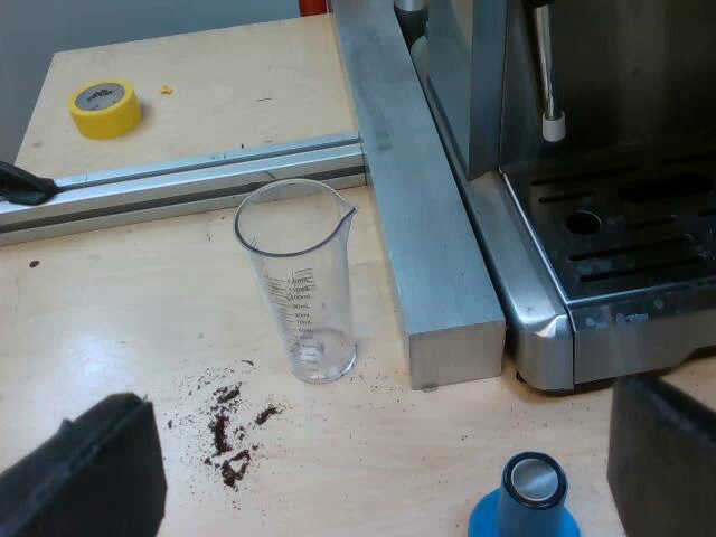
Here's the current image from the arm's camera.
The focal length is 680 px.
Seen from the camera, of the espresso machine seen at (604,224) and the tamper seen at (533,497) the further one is the espresso machine.
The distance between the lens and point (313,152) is 50.5 cm.
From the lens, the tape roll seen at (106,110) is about 56.4 cm away.
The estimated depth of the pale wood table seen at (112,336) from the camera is 42.9 cm.
